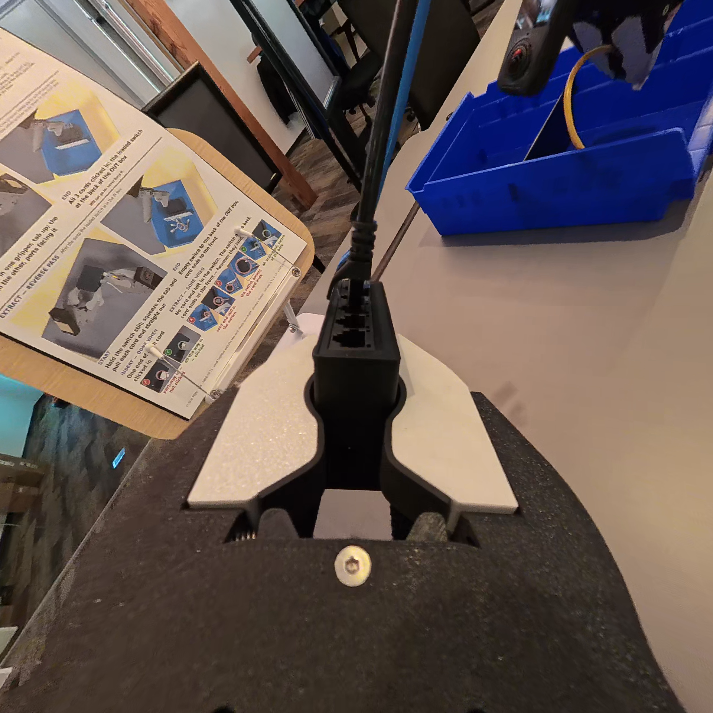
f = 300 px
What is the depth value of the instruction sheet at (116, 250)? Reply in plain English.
The depth of the instruction sheet at (116, 250) is 33.6 centimetres.
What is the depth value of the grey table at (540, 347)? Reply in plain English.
The depth of the grey table at (540, 347) is 31.2 centimetres.
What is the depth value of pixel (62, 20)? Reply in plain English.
The depth of pixel (62, 20) is 255.9 centimetres.
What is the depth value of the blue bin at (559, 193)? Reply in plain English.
The depth of the blue bin at (559, 193) is 32.7 centimetres.
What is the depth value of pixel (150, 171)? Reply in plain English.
The depth of pixel (150, 171) is 35.2 centimetres.
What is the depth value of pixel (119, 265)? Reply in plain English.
The depth of pixel (119, 265) is 33.6 centimetres.
